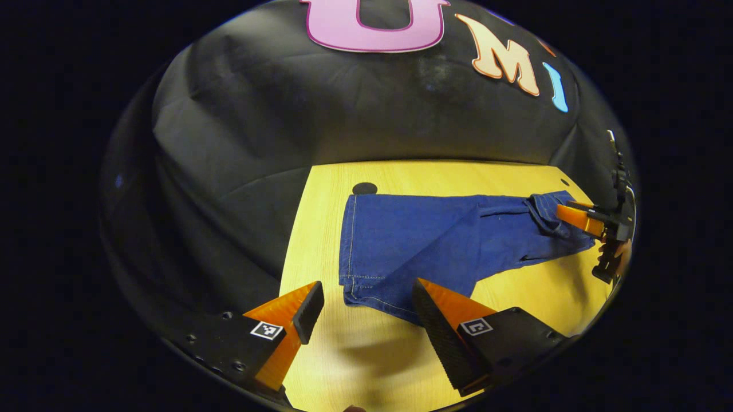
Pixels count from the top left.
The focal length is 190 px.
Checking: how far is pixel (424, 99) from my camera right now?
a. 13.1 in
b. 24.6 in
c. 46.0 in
a. 13.1 in
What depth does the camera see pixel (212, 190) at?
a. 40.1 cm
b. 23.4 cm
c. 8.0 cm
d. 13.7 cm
a. 40.1 cm
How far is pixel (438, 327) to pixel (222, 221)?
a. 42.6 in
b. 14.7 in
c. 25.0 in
c. 25.0 in
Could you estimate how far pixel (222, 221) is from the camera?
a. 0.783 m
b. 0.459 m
b. 0.459 m
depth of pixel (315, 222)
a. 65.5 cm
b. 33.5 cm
b. 33.5 cm
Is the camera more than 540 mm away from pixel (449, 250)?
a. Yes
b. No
b. No
